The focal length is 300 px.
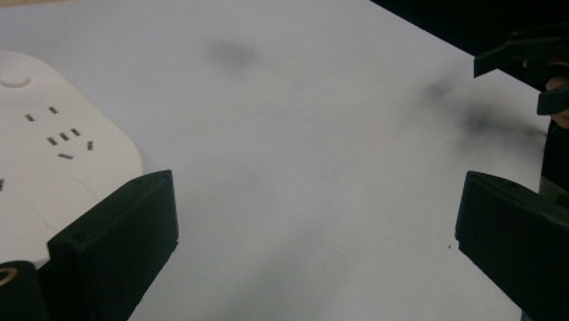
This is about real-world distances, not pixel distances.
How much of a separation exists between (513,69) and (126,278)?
2.140 feet

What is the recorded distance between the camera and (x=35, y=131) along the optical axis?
0.569 feet

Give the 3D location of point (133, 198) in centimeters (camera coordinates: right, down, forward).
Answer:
(-3.6, 0.9, 7.3)

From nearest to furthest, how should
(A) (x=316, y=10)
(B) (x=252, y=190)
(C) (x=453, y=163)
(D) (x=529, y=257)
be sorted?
(D) (x=529, y=257)
(B) (x=252, y=190)
(C) (x=453, y=163)
(A) (x=316, y=10)

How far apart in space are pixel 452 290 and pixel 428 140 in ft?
0.544

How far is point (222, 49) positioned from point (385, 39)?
27.4 centimetres

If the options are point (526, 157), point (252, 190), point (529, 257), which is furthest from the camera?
point (526, 157)

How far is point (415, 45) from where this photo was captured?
1.625 ft

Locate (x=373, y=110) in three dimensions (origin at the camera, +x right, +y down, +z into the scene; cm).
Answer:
(9.9, -5.5, 33.5)

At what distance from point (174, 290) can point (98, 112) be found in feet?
0.401

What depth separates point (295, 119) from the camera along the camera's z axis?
0.953 feet

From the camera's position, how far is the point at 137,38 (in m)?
0.311

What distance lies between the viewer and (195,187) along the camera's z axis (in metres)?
0.213

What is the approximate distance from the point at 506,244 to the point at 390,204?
0.592 ft

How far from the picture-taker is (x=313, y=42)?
406 mm

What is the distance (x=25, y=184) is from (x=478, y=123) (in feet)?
1.455

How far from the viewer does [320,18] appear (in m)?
0.466

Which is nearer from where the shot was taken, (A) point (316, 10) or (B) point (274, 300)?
(B) point (274, 300)

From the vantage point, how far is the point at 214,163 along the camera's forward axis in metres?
0.230

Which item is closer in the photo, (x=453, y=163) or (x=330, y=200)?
(x=330, y=200)

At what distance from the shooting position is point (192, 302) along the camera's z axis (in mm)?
165

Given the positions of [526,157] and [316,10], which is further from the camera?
[316,10]

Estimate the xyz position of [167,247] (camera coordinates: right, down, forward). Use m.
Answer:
(-0.033, 0.024, 0.084)
